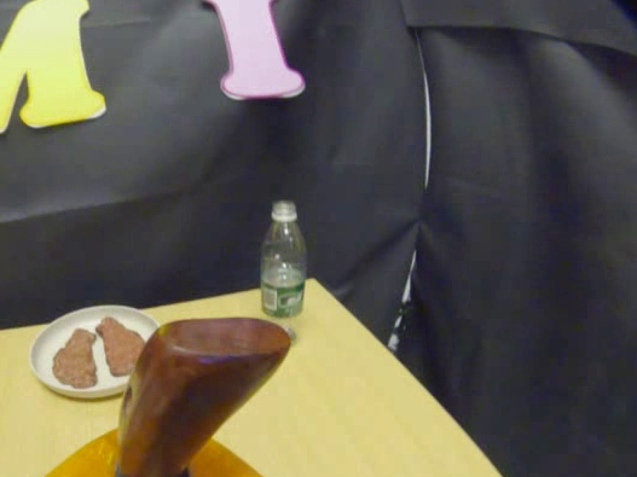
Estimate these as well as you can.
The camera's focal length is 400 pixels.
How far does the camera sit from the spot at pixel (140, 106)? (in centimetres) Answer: 60.1 centimetres or so.
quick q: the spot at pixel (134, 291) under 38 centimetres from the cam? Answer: No
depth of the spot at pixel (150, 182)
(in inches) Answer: Around 25.3 inches.
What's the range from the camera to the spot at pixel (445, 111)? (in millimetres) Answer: The spot at pixel (445, 111) sits about 867 millimetres away.
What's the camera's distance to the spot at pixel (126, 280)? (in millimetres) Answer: I'd estimate 663 millimetres.
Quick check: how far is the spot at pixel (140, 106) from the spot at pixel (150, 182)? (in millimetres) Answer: Around 161 millimetres.
